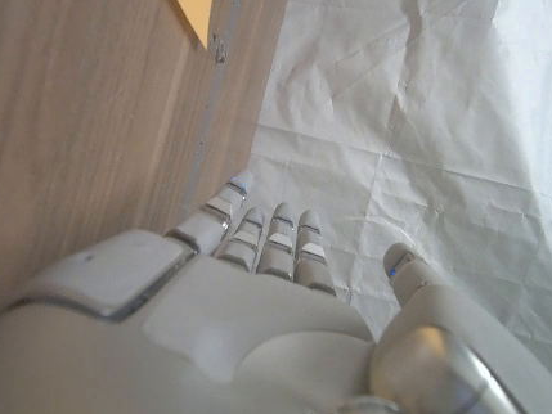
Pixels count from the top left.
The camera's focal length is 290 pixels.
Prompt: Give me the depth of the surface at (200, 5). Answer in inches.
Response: 8

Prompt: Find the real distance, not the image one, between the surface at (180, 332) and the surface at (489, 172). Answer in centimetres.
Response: 56

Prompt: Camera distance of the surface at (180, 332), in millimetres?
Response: 59

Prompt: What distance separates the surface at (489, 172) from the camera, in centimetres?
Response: 46

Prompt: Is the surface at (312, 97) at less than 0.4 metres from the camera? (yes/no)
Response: no

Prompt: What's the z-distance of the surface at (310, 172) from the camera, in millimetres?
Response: 527

